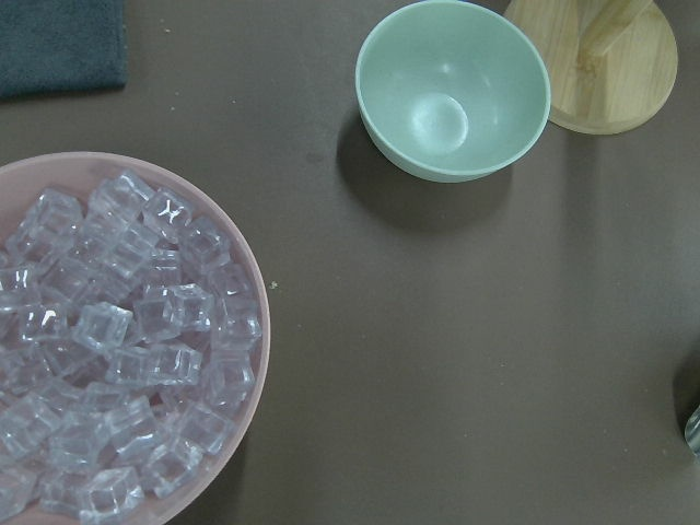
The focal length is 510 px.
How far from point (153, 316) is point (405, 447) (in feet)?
0.599

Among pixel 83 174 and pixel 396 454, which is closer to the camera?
pixel 83 174

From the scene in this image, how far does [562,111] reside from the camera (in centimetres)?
39.7

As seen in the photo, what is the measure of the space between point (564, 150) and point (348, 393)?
252mm

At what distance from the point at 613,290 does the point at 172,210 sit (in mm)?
312

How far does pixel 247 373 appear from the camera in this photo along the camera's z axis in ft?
0.854

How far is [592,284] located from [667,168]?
12.1cm

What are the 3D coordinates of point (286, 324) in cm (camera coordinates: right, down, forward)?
(-4.5, 4.4, 35.1)

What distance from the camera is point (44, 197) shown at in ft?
0.929

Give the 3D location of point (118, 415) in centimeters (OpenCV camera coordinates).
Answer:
(-13.1, 8.7, 28.4)

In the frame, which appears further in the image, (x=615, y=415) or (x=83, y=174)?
(x=615, y=415)

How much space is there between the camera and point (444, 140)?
1.256 feet

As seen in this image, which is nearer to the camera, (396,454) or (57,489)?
(57,489)

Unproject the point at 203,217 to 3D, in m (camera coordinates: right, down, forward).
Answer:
(-0.079, -0.024, 0.272)

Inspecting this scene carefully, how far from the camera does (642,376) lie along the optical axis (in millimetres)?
362

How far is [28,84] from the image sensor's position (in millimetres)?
367

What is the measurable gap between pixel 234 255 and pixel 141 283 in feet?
0.215

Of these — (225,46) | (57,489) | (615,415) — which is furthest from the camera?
(225,46)

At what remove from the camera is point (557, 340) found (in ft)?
1.192

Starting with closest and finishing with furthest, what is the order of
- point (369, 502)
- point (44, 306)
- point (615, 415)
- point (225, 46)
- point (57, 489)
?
point (57, 489)
point (44, 306)
point (369, 502)
point (615, 415)
point (225, 46)

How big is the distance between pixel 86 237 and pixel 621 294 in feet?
1.192

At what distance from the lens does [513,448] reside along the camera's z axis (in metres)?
0.344

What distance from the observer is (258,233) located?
0.365 m
